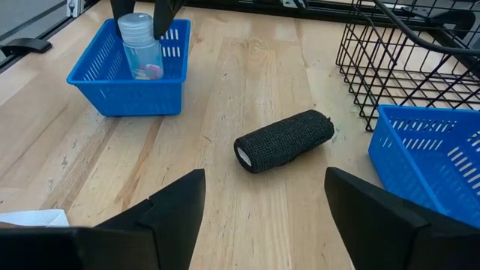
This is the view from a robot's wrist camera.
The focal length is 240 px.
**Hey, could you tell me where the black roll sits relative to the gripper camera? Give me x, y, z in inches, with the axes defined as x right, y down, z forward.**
1.1, 0.4, 9.0

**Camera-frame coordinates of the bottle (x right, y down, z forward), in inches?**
-3.8, -3.4, 9.3

